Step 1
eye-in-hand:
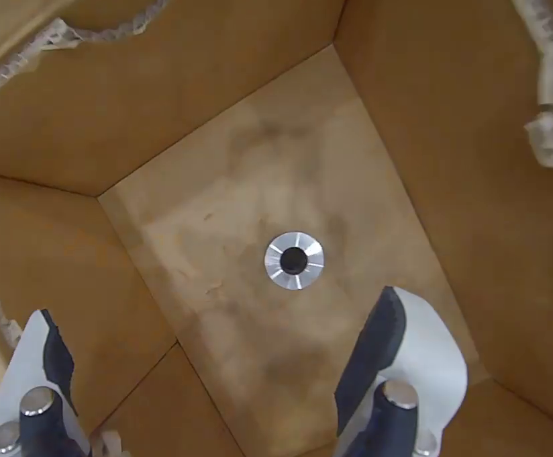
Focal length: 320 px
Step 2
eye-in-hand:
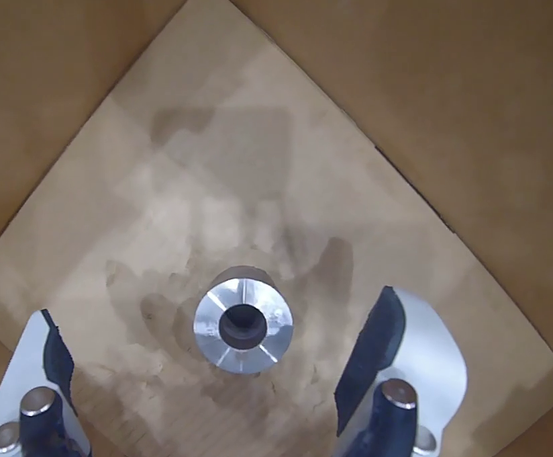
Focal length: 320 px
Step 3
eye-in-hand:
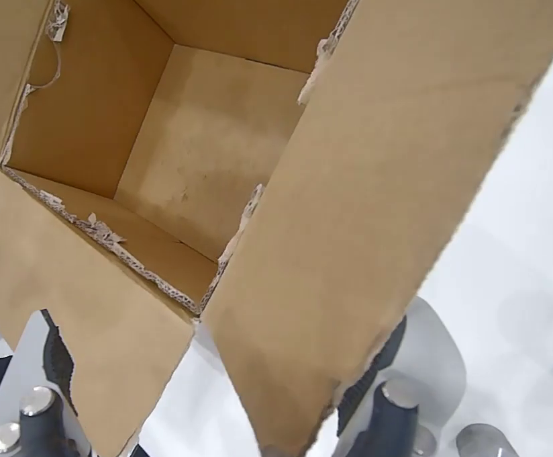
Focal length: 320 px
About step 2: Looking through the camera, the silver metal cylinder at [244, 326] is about 133 mm away.
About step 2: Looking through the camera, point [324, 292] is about 173 mm away.
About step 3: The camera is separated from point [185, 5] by 331 mm.
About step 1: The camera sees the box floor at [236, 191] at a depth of 266 mm.
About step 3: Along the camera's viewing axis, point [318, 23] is 267 mm out.
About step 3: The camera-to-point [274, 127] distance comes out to 373 mm.
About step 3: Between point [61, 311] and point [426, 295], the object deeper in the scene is point [426, 295].
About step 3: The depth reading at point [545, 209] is 278 mm.
